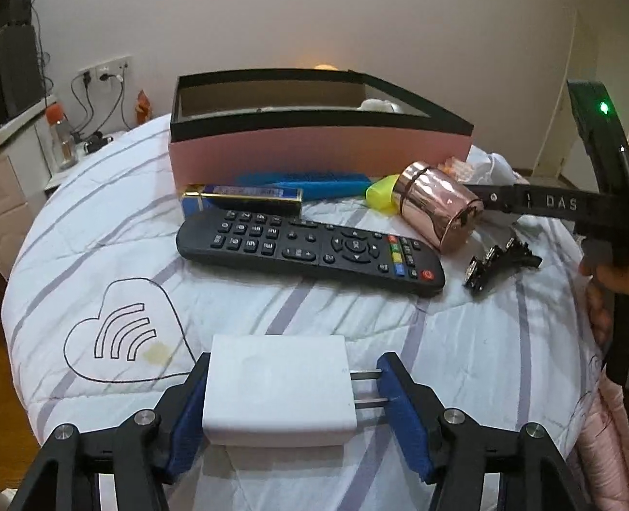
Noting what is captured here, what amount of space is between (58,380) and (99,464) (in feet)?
0.246

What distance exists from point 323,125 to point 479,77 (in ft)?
6.882

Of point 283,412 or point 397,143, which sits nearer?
point 283,412

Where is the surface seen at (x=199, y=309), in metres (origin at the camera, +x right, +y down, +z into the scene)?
(-0.054, 0.025, 0.132)

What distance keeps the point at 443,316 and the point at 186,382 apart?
125 mm

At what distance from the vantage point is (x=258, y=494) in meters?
0.077

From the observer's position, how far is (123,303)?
12.8cm

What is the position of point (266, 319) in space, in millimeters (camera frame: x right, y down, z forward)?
(-22, 29, 132)

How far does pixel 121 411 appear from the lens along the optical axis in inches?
3.52

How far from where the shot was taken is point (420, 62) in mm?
1371

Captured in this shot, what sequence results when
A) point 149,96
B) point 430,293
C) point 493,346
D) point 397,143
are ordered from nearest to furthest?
point 493,346 < point 430,293 < point 397,143 < point 149,96

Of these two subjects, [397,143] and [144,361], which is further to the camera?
[397,143]

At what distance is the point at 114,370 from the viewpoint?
102 mm

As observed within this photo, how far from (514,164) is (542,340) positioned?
9.865 feet

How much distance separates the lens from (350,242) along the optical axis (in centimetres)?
16.4

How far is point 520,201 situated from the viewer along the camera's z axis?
15.1 cm

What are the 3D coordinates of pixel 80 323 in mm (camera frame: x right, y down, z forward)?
(-118, 32, 114)

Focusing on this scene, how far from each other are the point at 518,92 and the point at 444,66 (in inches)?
37.12

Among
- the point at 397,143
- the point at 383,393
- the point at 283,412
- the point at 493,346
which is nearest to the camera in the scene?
the point at 283,412

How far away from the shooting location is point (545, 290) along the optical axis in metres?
0.168

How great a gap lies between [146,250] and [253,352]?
0.339 feet

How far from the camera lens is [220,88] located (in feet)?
1.128

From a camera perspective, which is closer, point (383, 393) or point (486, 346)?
point (383, 393)
